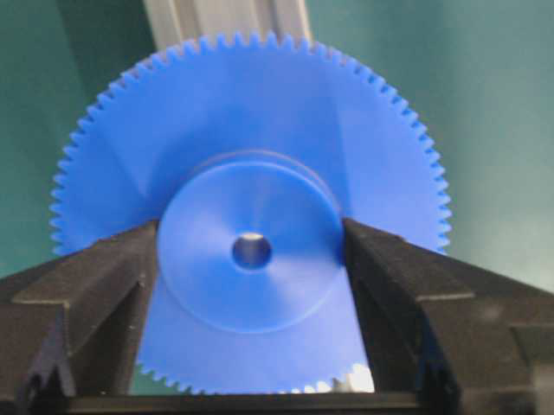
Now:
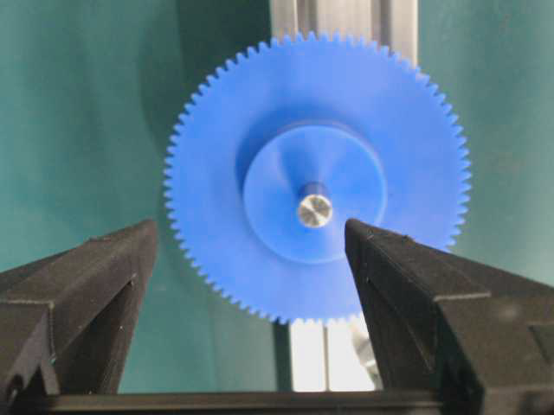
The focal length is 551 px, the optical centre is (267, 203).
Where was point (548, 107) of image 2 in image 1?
[475, 79]
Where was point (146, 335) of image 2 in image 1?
hidden
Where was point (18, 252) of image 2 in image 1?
out of view
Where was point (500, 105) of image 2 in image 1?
[423, 84]
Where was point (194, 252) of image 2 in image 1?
hidden
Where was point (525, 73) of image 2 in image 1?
[445, 47]
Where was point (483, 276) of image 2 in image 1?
on the gripper
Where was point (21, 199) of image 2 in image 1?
out of view
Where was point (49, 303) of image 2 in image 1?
on the gripper
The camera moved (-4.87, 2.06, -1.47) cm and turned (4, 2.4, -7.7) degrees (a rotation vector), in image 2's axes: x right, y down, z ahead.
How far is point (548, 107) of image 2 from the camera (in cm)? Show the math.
Same point in image 1: (475, 79)
Lens distortion: small
With the camera's turn undone = (475, 79) rotated by (-4, -2.4, 7.7) degrees = (459, 147)
Shift in x = 459 - 548 = -89 px
Pixels from centre = 459 - 267 = 192 px
Depth = (focal length * move right - pixels from centre * move ahead) / shift = (551 * (-4.87) - 192 * (-1.47)) / (-89) = (-2683.37 - (-282.24)) / (-89) = -2401.13 / (-89) = 27.0 cm
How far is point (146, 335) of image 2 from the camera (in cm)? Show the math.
Same point in image 1: hidden, so can't triangulate
Depth ~ 31.9 cm
